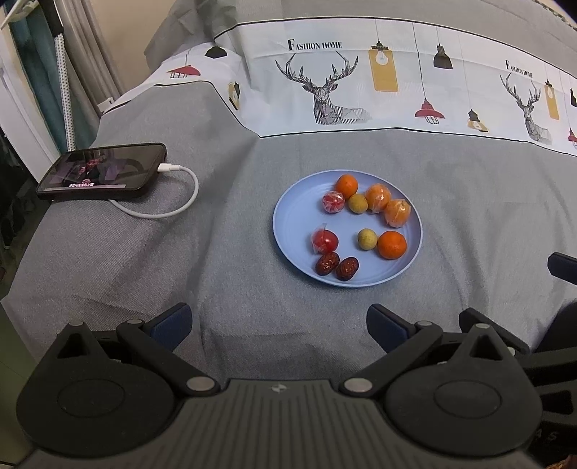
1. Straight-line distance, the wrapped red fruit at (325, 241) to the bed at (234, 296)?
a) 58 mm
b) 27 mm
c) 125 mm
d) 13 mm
c) 125 mm
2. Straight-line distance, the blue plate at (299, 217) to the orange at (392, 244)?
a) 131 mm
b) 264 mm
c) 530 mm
a) 131 mm
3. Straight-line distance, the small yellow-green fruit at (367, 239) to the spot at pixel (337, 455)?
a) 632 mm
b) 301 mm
b) 301 mm
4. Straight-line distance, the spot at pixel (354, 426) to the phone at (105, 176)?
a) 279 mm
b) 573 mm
a) 279 mm
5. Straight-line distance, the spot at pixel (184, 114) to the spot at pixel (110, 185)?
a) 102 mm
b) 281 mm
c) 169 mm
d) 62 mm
c) 169 mm
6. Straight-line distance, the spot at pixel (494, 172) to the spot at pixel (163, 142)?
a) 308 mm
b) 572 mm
b) 572 mm
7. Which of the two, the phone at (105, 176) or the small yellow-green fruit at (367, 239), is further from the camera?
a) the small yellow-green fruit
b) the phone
a) the small yellow-green fruit
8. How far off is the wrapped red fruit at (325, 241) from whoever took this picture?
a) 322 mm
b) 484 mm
a) 322 mm
